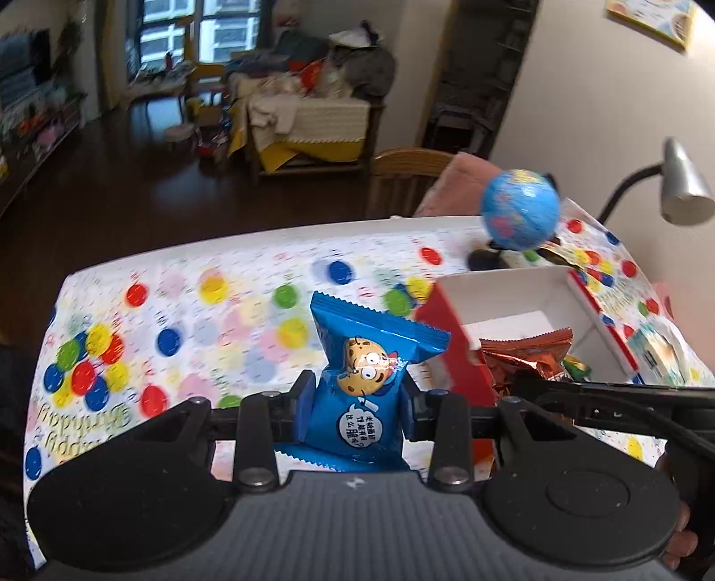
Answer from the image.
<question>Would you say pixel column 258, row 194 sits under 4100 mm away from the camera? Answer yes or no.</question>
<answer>Yes</answer>
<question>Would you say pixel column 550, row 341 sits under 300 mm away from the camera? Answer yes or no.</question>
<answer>Yes</answer>
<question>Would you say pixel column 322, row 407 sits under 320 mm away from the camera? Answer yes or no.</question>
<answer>Yes</answer>
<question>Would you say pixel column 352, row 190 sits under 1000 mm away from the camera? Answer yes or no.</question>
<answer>No</answer>
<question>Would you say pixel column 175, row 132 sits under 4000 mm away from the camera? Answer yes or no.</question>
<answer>Yes</answer>
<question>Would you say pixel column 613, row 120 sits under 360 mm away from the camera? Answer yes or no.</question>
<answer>No</answer>
